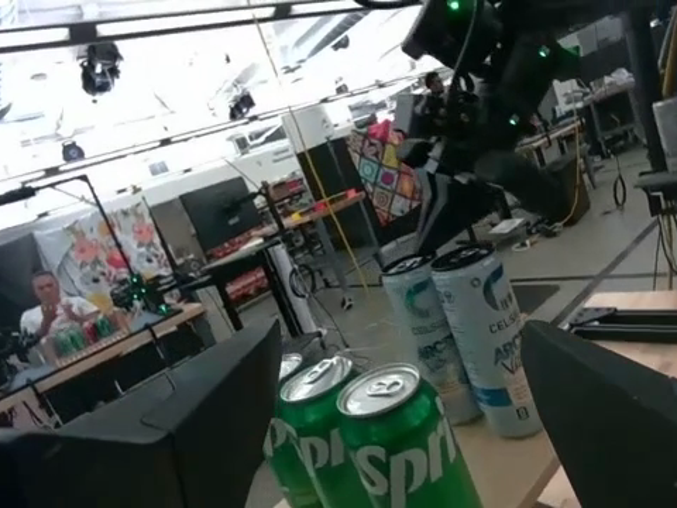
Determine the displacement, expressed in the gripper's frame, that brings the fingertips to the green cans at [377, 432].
0.1 cm left, 12.2 cm down, 10.8 cm forward
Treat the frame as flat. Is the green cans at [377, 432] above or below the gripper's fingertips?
below
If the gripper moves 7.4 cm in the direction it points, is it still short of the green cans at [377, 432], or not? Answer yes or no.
yes
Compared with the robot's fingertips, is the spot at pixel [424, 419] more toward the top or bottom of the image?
bottom
